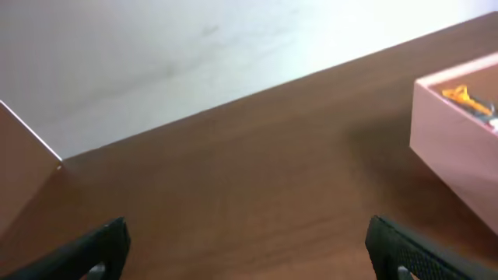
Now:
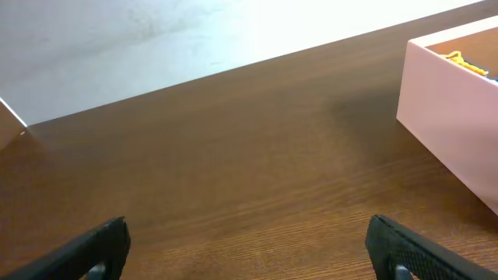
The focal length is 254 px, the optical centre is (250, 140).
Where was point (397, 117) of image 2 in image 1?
[410, 146]
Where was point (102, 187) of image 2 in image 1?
[136, 222]
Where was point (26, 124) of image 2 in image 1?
[61, 158]
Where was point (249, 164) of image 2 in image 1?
[270, 198]
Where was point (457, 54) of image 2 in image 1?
[463, 89]
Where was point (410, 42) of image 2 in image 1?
[417, 83]
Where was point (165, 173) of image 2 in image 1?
[193, 208]
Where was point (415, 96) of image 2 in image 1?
[425, 131]
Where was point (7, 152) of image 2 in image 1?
[47, 186]
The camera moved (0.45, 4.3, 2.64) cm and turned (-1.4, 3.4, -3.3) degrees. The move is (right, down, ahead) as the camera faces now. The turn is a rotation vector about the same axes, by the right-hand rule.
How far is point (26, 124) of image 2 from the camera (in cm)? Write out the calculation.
In image 1: (61, 158)
Lens distortion: small
Without the rotation = (61, 158) rotated by (1.4, -3.4, 3.3) degrees = (36, 141)
Parallax in y = 141 - 124 = 17 px
Pixels from centre = 141 - 140 = 1 px
Depth = (focal length · move down - pixels from centre · move ahead) / parallax = (254 · 4.3 - 1 · 2.64) / 17 = (1092.2 - 2.64) / 17 = 1089.56 / 17 = 64.1 cm
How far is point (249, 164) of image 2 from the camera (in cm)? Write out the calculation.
In image 1: (270, 198)
Lens distortion: small
Without the rotation = (270, 198) rotated by (1.4, -3.4, 3.3) degrees = (252, 192)
Parallax in y = 192 - 164 = 28 px
Pixels from centre = 192 - 140 = 52 px
Depth = (focal length · move down - pixels from centre · move ahead) / parallax = (254 · 4.3 - 52 · 2.64) / 28 = (1092.2 - 137.28) / 28 = 954.92 / 28 = 34.1 cm
